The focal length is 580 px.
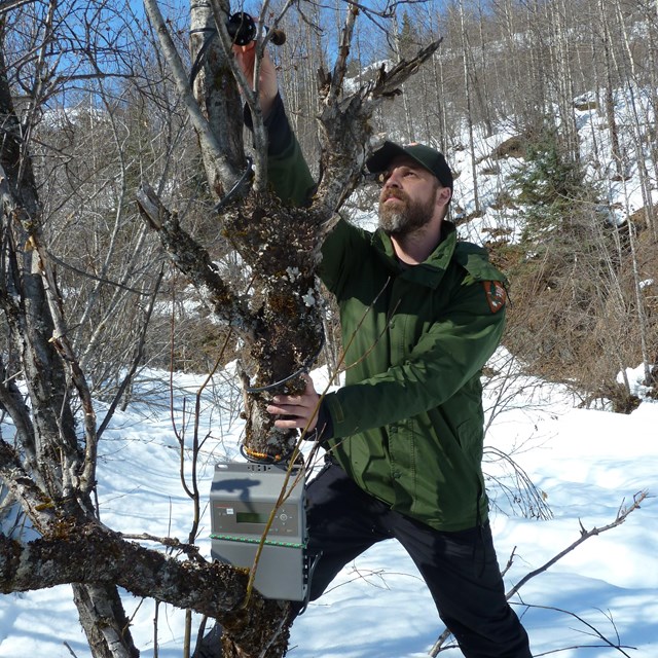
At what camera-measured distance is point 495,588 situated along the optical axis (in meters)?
2.05

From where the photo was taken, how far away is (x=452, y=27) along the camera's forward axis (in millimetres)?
22609

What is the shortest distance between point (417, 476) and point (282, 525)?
0.70 metres

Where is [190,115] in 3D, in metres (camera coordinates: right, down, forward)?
(-0.34, -0.53, 1.44)

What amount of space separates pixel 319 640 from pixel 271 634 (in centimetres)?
121

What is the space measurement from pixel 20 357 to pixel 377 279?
1253 mm

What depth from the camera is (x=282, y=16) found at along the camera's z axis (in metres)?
1.36

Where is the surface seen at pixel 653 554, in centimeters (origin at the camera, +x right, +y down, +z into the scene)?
(228, 159, 409)

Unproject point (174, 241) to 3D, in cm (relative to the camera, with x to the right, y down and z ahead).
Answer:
(-39, -22, 146)

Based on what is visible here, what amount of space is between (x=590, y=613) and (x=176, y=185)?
3.92 meters

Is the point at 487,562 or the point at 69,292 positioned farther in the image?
the point at 69,292

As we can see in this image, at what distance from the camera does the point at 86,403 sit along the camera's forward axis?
4.60 feet

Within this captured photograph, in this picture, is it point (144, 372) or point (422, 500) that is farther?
point (144, 372)

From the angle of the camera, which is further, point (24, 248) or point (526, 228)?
point (526, 228)

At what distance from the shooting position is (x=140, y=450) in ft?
23.8

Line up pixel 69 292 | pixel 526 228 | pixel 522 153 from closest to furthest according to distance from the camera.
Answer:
1. pixel 69 292
2. pixel 526 228
3. pixel 522 153

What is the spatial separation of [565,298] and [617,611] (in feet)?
29.3

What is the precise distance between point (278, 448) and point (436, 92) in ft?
72.3

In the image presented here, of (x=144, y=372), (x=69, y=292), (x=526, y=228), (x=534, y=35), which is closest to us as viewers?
(x=69, y=292)

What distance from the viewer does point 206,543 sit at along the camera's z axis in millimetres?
5004

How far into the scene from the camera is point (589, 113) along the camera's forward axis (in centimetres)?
1900

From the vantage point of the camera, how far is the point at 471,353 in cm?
186

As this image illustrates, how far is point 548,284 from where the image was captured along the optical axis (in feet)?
41.9
